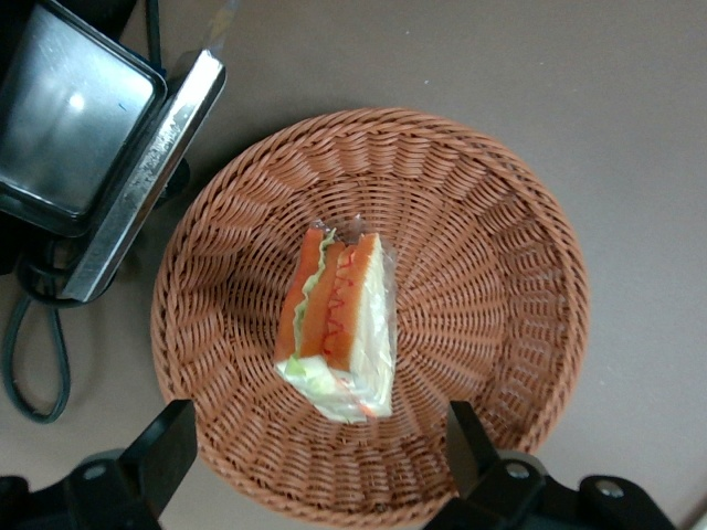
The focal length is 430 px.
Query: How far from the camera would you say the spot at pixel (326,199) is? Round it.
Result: 30 cm.
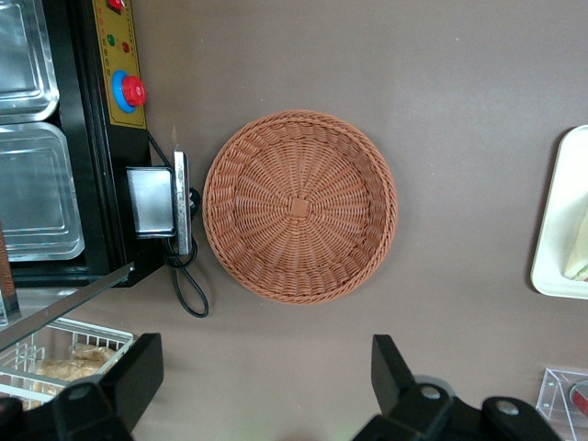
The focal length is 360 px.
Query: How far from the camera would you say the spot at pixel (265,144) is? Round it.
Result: 55 cm.
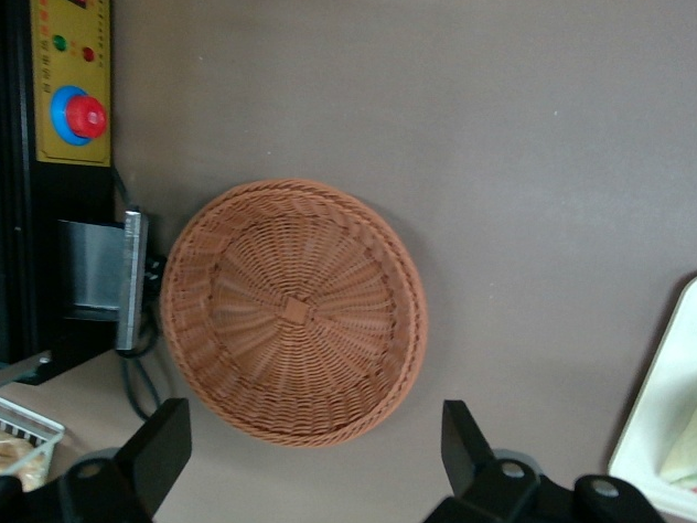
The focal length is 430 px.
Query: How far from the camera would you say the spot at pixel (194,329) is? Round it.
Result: 50 cm.
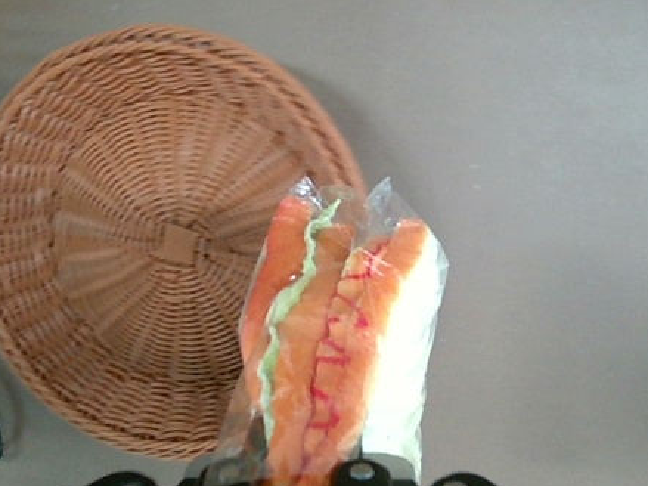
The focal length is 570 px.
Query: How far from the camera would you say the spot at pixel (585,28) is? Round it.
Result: 36 cm.
